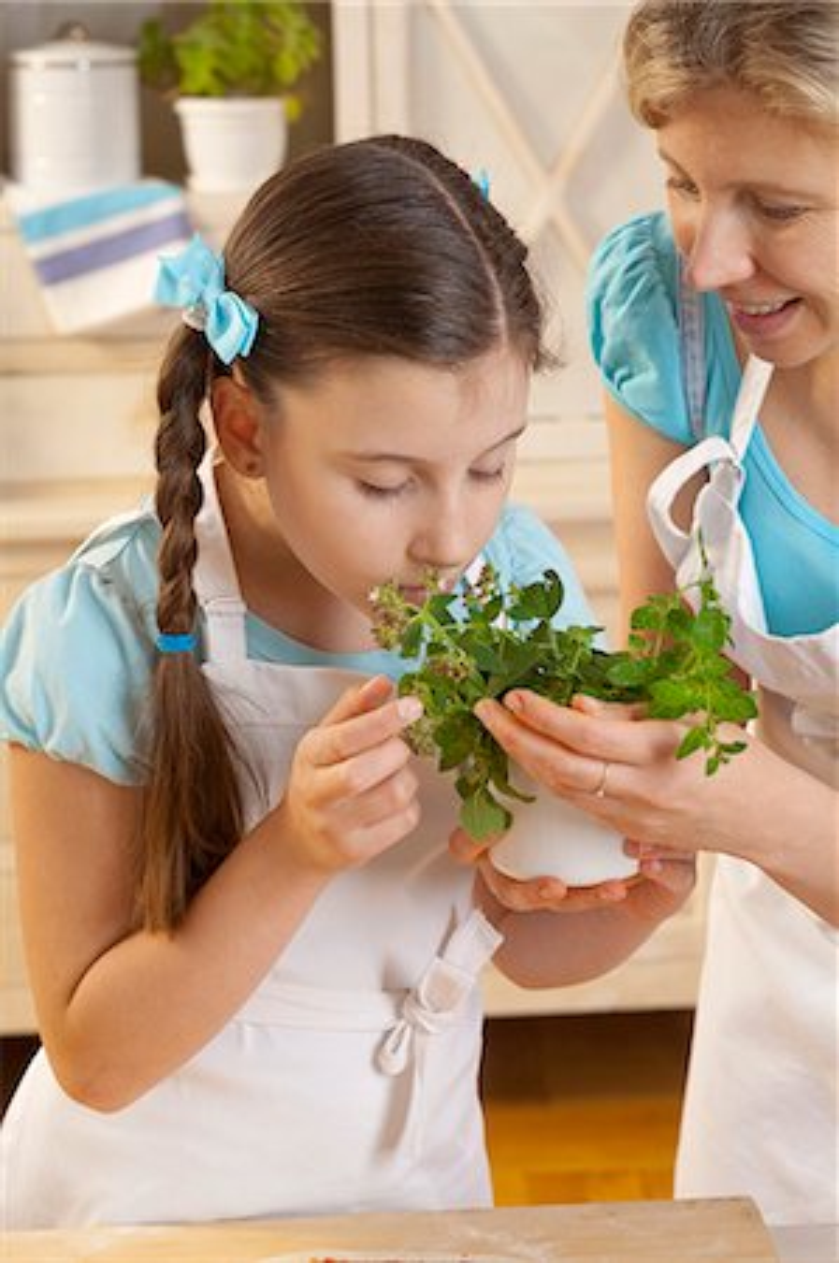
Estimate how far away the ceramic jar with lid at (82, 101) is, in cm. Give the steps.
Opposite edges: (76, 26), (76, 194)
Physical size ≈ 16.1 cm
Apparent size = 194 − 26 = 168 px
Focal length ≈ 3140 px
Distance from the camera = focal length × physical size / apparent size = 3140 × 16.1 / 168 = 300.9 cm
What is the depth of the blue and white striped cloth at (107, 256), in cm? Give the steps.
Opposite edges: (0, 231), (191, 231)
Physical size ≈ 18.0 cm
Apparent size = 191 − 0 = 191 px
Distance from the camera = focal length × physical size / apparent size = 3140 × 18.0 / 191 = 295.9 cm
